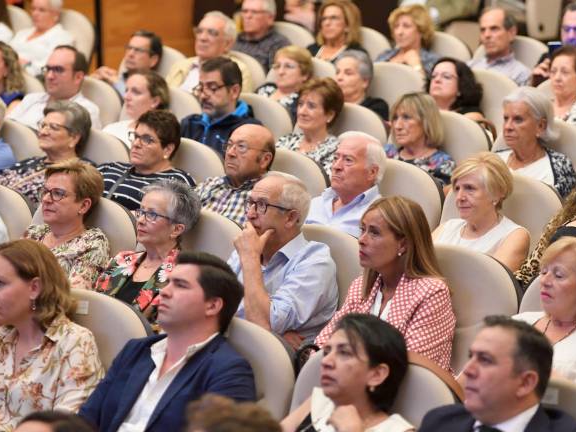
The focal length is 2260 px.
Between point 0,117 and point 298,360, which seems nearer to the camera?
point 298,360

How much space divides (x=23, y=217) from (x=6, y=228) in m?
0.08

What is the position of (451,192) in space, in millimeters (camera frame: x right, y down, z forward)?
(631, -91, 8718)

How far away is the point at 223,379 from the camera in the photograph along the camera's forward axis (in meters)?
6.08

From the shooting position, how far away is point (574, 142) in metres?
9.95

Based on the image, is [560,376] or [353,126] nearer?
[560,376]

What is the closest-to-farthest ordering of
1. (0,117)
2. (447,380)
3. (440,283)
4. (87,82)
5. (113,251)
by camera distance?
(447,380) < (440,283) < (113,251) < (0,117) < (87,82)

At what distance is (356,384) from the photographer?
5563 mm

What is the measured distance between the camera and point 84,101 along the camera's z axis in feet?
41.7

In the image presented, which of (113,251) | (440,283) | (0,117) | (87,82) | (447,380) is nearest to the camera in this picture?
(447,380)

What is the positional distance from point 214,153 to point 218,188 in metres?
0.67

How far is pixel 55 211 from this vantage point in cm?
846

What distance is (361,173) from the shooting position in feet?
29.0

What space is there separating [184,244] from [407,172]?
1280 millimetres

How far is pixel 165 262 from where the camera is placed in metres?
7.96

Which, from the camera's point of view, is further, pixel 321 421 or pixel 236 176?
pixel 236 176

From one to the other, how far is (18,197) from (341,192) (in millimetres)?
1348

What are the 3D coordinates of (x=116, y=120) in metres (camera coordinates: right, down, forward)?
(-0.97, -0.54, 12.82)

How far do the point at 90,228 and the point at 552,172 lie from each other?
2047 millimetres

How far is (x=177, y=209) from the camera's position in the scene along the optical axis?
8.03 metres

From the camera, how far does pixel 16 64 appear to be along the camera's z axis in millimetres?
13241

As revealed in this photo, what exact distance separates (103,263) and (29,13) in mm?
9992

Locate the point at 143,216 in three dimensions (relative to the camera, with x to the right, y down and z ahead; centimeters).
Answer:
(-51, 0, 801)
